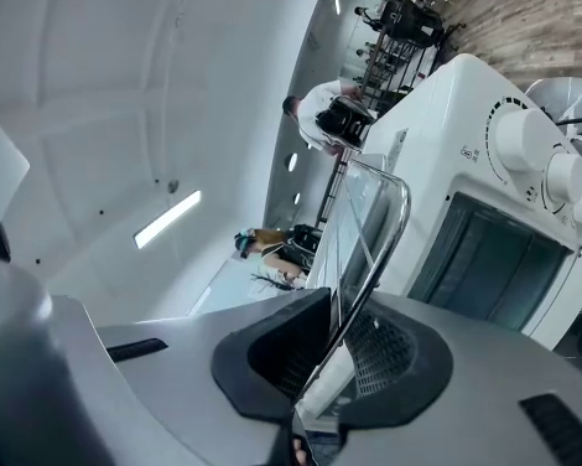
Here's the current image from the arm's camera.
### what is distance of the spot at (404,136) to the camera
About 107 millimetres.

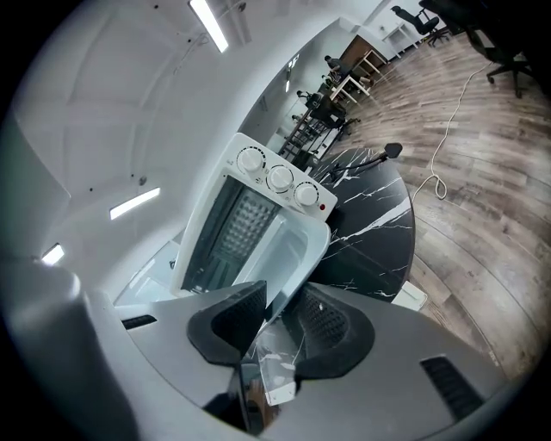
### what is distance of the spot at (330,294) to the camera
About 78 millimetres.

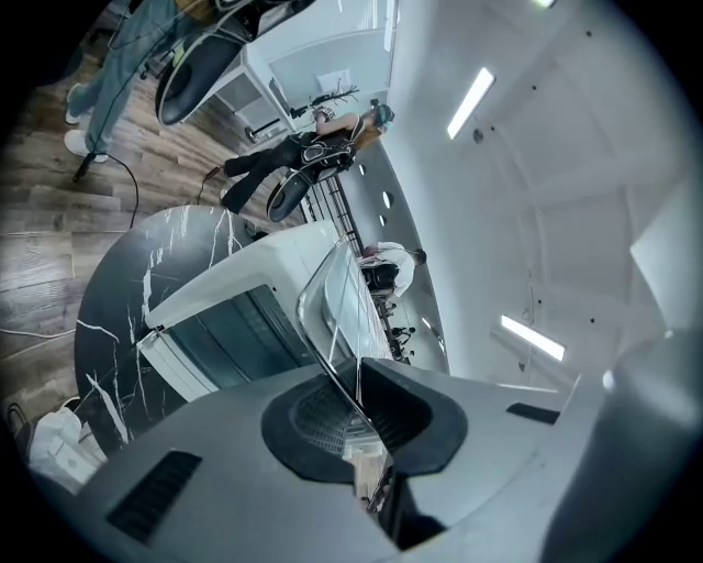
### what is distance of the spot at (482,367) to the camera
About 3507 millimetres.

